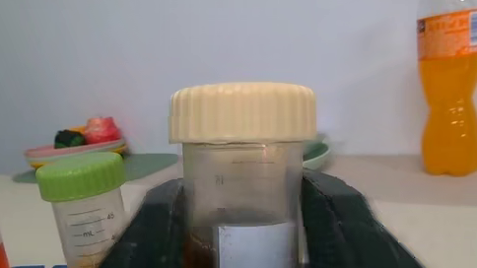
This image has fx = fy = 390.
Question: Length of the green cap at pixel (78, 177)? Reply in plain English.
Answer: Physically, the green cap at pixel (78, 177) is about 3.2 cm in length.

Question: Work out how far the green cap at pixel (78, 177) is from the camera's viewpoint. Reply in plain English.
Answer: From the viewpoint of this photo, the green cap at pixel (78, 177) is 14.2 cm away.

